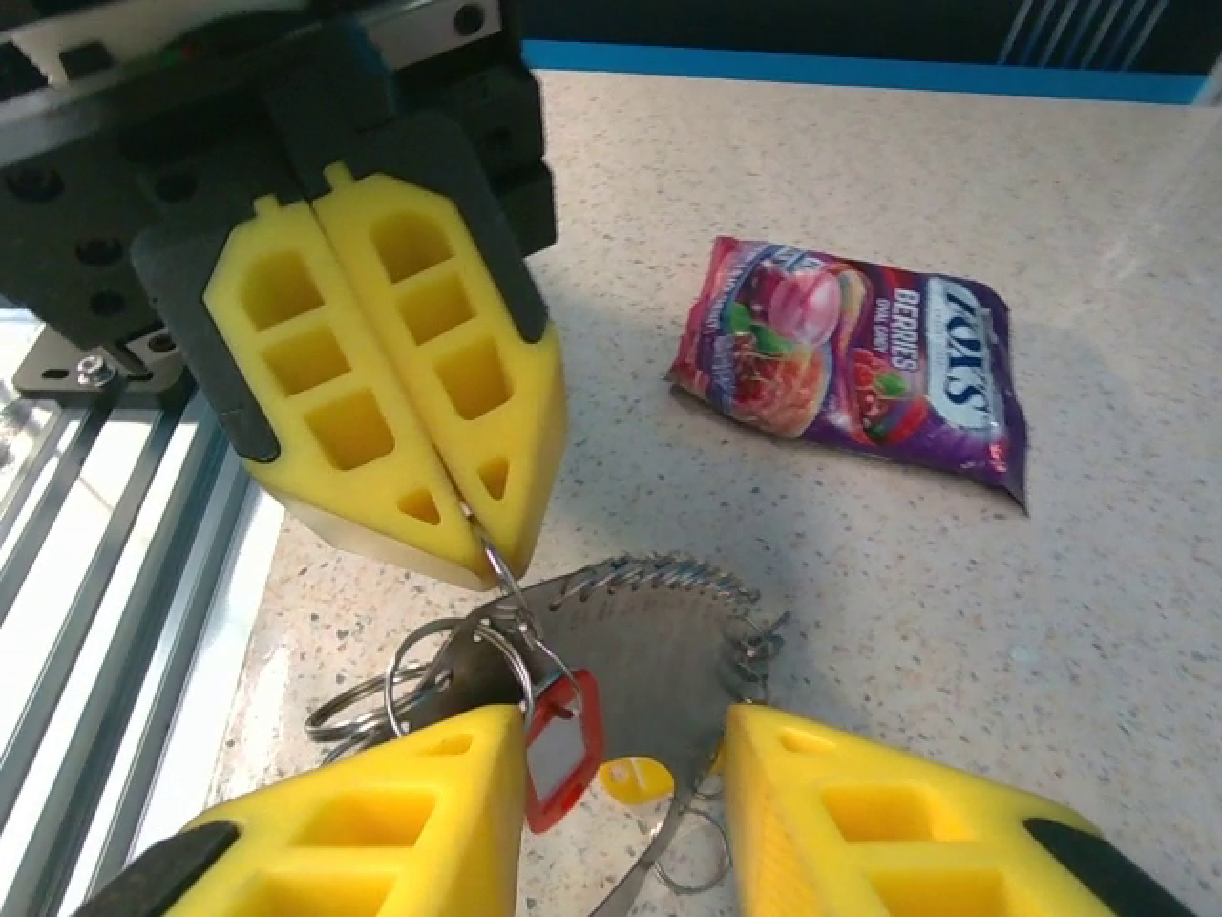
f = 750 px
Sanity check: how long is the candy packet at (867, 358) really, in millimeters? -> 156
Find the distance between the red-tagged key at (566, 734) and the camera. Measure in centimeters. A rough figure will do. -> 13
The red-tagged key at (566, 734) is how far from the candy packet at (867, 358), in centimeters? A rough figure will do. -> 25
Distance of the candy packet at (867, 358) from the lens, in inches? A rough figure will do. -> 13
